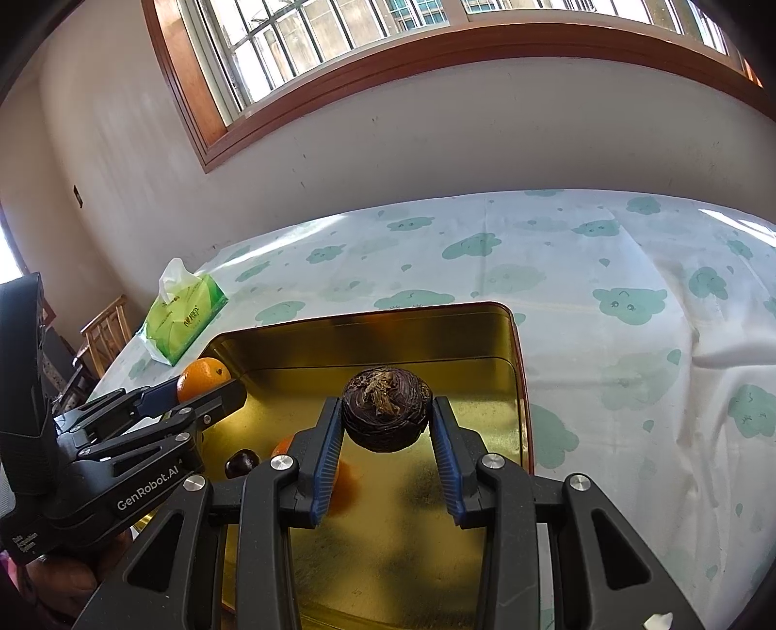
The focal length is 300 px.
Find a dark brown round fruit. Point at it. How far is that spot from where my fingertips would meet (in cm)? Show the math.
Where the fingertips would meet: at (389, 412), depth: about 12.9 cm
Dark brown round fruit: at (387, 407), depth: about 10.6 cm
Ahead = object depth - fingertip depth = 10.6 - 12.9 = -2.3 cm
Right of the fingertips: about -0.1 cm
Down from the fingertips: about -0.8 cm
Distance = sqrt(ahead^2 + right^2 + down^2) = sqrt((-2.3)^2 + (-0.1)^2 + (-0.8)^2) = 2.4 cm
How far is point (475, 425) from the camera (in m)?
0.158
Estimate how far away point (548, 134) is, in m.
0.368
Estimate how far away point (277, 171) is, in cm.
62.1
